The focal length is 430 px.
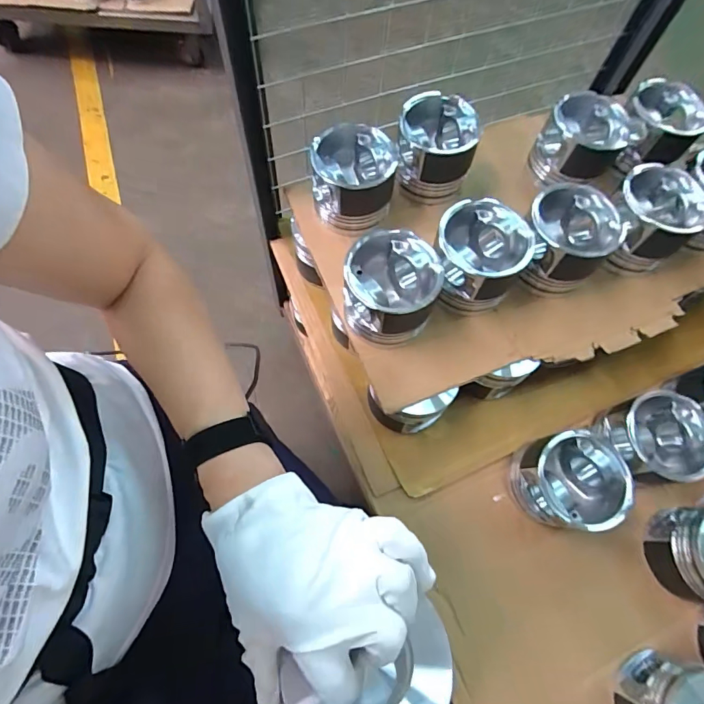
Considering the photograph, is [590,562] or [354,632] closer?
[354,632]

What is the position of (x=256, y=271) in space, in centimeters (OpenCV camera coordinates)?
(-25.2, -21.3, 114.7)

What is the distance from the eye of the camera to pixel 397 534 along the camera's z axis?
280mm

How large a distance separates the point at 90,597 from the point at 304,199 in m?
0.528

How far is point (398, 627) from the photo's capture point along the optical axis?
9.84 inches

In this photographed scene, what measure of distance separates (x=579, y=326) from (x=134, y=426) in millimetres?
543

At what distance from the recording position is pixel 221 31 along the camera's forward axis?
464 millimetres

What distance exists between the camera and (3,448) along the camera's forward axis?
0.651 feet

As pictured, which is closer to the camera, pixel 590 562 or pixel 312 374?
pixel 590 562

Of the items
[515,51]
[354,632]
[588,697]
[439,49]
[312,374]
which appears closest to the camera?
[354,632]

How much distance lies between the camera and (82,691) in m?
0.293

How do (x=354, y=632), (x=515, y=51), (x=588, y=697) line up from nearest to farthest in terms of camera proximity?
(x=354, y=632)
(x=588, y=697)
(x=515, y=51)

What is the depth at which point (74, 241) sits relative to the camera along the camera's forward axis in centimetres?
26.0

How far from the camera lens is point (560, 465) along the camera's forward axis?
55.8cm

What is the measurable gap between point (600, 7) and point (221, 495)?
855 mm

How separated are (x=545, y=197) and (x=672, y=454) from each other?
1.234 ft

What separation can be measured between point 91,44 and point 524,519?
1.752m

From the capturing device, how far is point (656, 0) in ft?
2.194

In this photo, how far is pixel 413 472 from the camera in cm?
60.1

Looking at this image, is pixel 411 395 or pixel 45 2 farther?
pixel 45 2

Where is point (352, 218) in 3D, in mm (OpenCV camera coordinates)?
(0, -183, 594)

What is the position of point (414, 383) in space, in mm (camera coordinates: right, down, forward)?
(79, 40, 545)

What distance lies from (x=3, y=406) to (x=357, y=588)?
0.684ft
